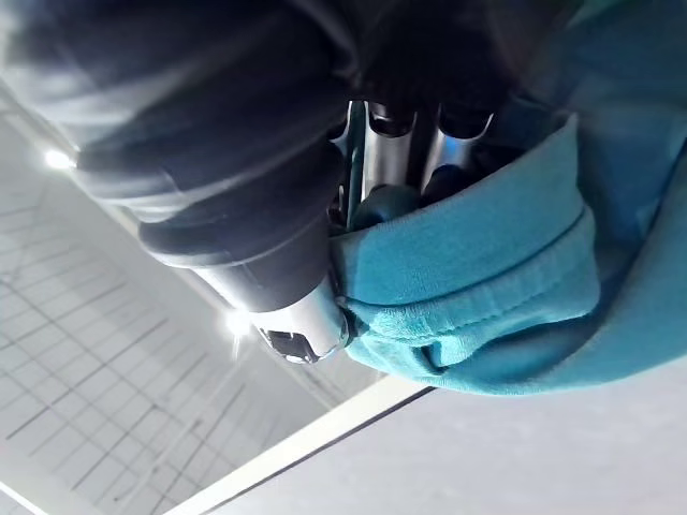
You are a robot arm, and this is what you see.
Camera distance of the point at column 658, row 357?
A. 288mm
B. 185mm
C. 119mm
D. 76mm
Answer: D
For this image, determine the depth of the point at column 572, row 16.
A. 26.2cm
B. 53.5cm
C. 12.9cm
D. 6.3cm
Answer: D
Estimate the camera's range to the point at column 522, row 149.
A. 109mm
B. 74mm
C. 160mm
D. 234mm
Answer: B
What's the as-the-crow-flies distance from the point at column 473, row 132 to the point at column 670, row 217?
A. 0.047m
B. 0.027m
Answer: A
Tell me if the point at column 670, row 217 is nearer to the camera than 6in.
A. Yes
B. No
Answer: A
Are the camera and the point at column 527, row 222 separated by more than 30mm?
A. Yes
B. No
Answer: A
